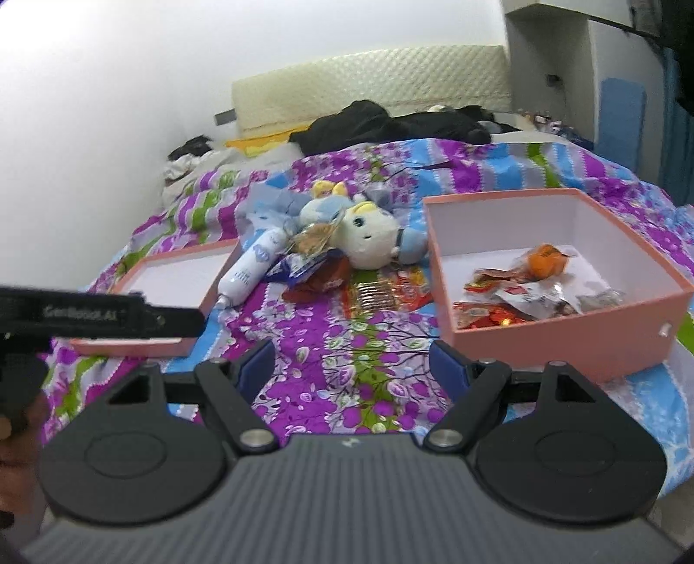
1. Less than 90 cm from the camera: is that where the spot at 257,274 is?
yes
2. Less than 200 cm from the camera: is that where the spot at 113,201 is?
yes
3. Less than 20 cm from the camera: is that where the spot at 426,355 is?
no
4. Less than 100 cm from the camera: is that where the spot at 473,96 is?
no
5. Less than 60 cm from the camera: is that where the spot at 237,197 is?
no
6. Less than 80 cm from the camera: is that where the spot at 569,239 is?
yes
